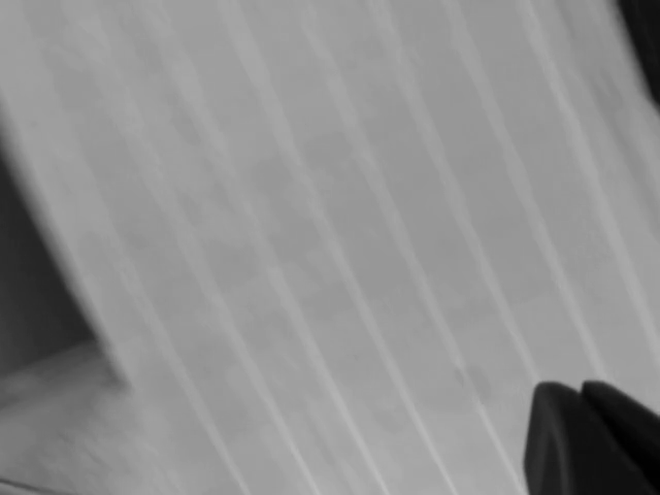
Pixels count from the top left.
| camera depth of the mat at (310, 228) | 16 inches |
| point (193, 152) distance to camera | 16 inches |
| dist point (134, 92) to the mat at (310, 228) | 5 inches |
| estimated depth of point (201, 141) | 16 inches |
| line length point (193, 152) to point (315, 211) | 3 inches |
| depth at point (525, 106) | 16 inches |
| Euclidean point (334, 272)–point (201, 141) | 5 inches |
